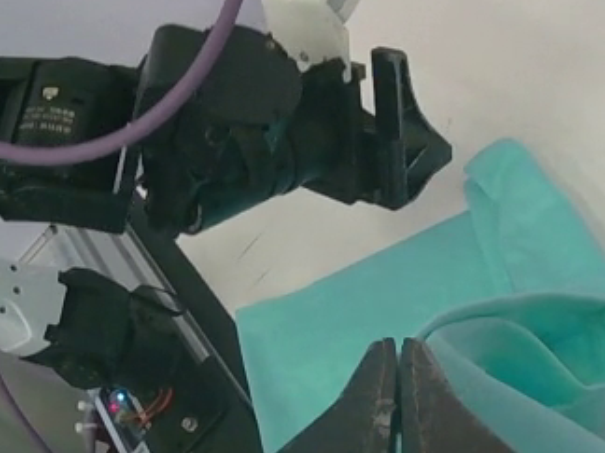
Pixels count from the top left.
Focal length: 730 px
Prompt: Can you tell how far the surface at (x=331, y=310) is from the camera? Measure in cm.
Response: approx. 63.6 centimetres

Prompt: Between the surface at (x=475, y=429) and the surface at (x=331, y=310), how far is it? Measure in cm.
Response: approx. 54.4 centimetres

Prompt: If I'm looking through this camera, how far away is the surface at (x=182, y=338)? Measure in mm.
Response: approx. 706 millimetres

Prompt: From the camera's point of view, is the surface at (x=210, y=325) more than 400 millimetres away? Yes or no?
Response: yes

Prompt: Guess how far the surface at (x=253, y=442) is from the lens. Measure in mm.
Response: approx. 618 millimetres

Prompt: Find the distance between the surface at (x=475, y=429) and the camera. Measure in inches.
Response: approx. 3.7 inches

